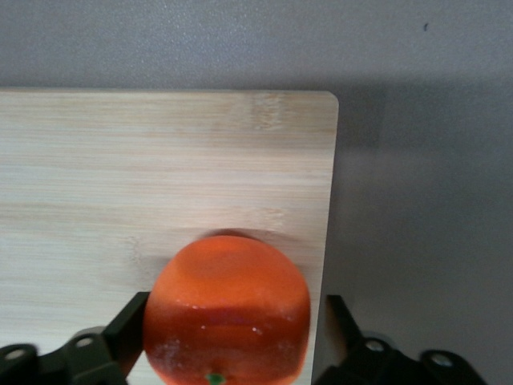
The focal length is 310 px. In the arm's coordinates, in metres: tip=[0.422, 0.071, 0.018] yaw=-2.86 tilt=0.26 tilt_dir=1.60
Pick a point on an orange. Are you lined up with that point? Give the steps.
Orange: at (227, 312)
Where the gripper would land: (244, 284)
Error right in the picture ~ 0.001 m
Error up in the picture ~ 0.032 m (measured parallel to the ground, though from here the point appears below the landing spot)
Picture right, in the arm's axes = (cos(yaw), sin(yaw)) = (cos(-2.86), sin(-2.86)) = (-0.961, -0.278)
Picture up, in the arm's axes = (-sin(yaw), cos(yaw)) = (0.278, -0.961)
Move = error right * picture right + error up * picture up = 0.001 * (-0.961, -0.278) + 0.032 * (0.278, -0.961) = (0.008, -0.031) m
Target = tip + move = (0.422, 0.071) + (0.008, -0.031) = (0.430, 0.040) m
Length of the move = sqrt(0.008**2 + (-0.031)**2) = 0.032 m
Lined up (within 0.02 m)? 0.032 >= 0.02, so no
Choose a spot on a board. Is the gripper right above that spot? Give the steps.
Board: at (116, 178)
Where the gripper would land: (244, 284)
Error right in the picture ~ -0.060 m
Error up in the picture ~ 0.072 m
Picture right, in the arm's axes = (cos(yaw), sin(yaw)) = (cos(-2.86), sin(-2.86)) = (-0.961, -0.278)
Picture up, in the arm's axes = (-sin(yaw), cos(yaw)) = (0.278, -0.961)
Move = error right * picture right + error up * picture up = -0.060 * (-0.961, -0.278) + 0.072 * (0.278, -0.961) = (0.078, -0.053) m
Target = tip + move = (0.422, 0.071) + (0.078, -0.053) = (0.500, 0.018) m
Length of the move = sqrt(0.078**2 + (-0.053)**2) = 0.094 m
Lined up (within 0.02 m)? 0.094 >= 0.02, so no
